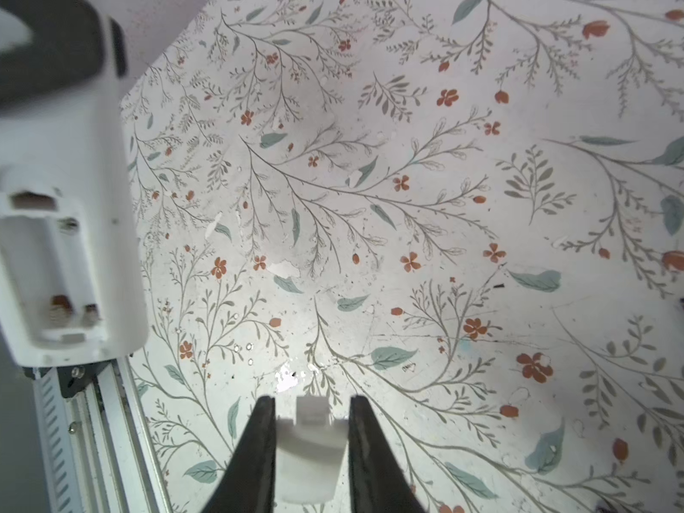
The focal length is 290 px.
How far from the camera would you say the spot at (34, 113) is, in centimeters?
7.1 cm.
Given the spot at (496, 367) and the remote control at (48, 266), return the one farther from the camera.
The spot at (496, 367).
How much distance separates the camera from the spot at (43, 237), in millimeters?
95 mm.
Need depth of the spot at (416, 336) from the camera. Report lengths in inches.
8.2 in.
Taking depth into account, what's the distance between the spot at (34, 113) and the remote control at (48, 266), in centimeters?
5.8 cm.
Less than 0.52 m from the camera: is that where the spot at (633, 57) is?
Yes.
